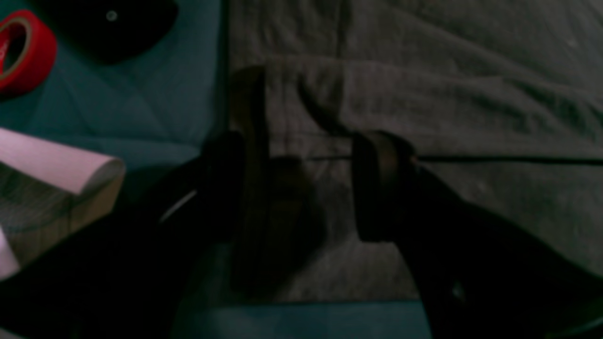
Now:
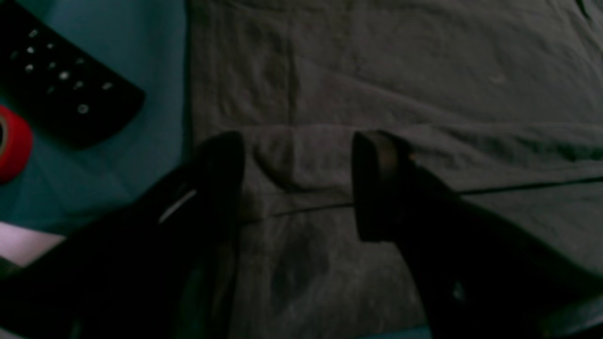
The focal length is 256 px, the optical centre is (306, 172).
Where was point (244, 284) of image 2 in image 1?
[274, 229]
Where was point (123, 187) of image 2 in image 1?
[150, 111]
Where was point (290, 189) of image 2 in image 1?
[334, 131]
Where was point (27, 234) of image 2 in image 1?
[44, 145]
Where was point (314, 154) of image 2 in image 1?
[366, 93]
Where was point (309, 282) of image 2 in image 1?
[345, 235]
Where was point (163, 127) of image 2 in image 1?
[197, 50]
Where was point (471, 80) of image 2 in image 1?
[552, 33]
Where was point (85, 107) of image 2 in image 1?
[113, 14]
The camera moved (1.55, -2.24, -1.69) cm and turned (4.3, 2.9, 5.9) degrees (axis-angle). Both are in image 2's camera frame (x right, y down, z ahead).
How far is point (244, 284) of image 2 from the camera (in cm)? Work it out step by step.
Match in image 1: (274, 229)
Lens distortion: small
With the camera's turn undone = (274, 229) rotated by (-4.3, -2.9, -5.9) degrees = (267, 254)
Disparity in y = 254 - 284 = -30 px
Pixels from centre = 254 - 172 = 82 px
Depth = (focal length * move down - pixels from centre * move ahead) / disparity = (256 * (-2.24) - 82 * (-1.69)) / (-30) = (-573.44 - (-138.58)) / (-30) = -434.86 / (-30) = 14.5 cm
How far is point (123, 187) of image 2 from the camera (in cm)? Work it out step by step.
Match in image 1: (150, 111)
Lens distortion: small
With the camera's turn undone = (150, 111) rotated by (-4.3, -2.9, -5.9) degrees = (129, 147)
Disparity in y = 147 - 187 = -40 px
Pixels from centre = 147 - 172 = -25 px
Depth = (focal length * move down - pixels from centre * move ahead) / disparity = (256 * (-2.24) - (-25) * (-1.69)) / (-40) = (-573.44 - 42.25) / (-40) = -615.69 / (-40) = 15.4 cm
